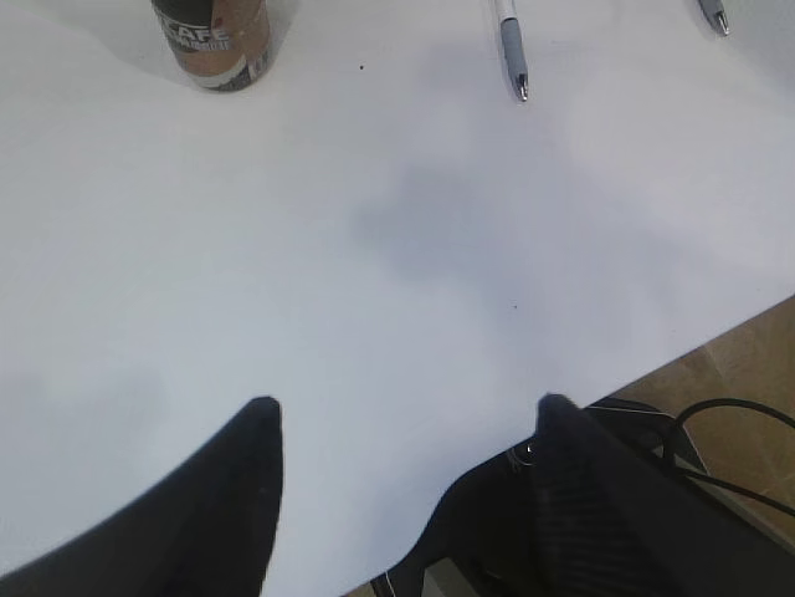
Say how far the tool tip is from the bottle. Measure in centimeters. Digits only. 27.1
